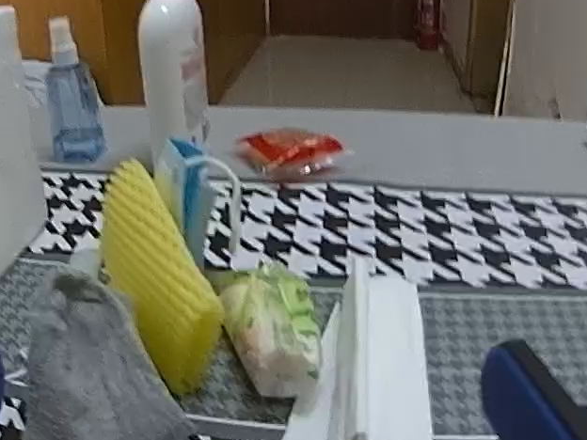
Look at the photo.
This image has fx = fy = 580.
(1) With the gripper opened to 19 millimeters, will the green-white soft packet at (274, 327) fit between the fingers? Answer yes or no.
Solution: no
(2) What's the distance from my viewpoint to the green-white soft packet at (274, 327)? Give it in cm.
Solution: 25.4 centimeters
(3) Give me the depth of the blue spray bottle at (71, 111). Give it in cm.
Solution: 48.9 centimeters
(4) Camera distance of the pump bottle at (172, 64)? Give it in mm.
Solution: 419 millimeters
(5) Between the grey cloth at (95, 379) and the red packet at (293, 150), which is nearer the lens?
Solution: the grey cloth
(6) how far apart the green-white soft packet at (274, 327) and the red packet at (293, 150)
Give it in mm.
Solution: 215 millimeters
